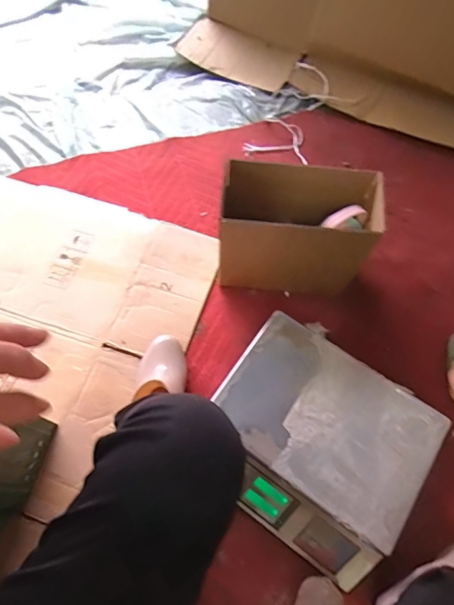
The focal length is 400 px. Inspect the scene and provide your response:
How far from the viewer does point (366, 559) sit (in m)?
0.599

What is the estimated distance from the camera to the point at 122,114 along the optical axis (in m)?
1.112

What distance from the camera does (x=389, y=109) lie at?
1.082 m

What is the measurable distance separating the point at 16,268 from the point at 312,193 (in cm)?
67.0

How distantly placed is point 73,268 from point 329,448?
0.632m

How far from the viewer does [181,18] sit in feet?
4.253

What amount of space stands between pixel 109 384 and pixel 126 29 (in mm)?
1074

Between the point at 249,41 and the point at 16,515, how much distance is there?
1.384 metres

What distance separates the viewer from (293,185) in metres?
0.762

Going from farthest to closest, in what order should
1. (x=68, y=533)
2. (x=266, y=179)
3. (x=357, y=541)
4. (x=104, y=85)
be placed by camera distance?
(x=104, y=85) → (x=266, y=179) → (x=357, y=541) → (x=68, y=533)

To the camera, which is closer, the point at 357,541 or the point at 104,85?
the point at 357,541

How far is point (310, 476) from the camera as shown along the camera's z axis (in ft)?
2.021

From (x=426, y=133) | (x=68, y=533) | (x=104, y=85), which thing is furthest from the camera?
(x=104, y=85)

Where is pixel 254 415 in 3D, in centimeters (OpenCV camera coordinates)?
(4.5, 18.3, 65.1)

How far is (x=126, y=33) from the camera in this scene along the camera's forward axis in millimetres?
1210

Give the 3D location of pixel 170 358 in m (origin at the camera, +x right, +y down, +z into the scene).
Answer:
(-0.106, 0.106, 0.762)

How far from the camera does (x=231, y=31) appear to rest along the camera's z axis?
1259 mm

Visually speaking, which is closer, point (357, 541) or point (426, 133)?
point (357, 541)

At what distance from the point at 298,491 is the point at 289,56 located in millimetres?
1267

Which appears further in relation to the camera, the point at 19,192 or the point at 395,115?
the point at 395,115

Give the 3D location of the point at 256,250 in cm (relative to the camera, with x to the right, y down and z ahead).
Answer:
(5.3, -9.2, 70.8)

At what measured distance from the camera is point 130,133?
1.089 meters

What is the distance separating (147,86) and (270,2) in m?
0.533
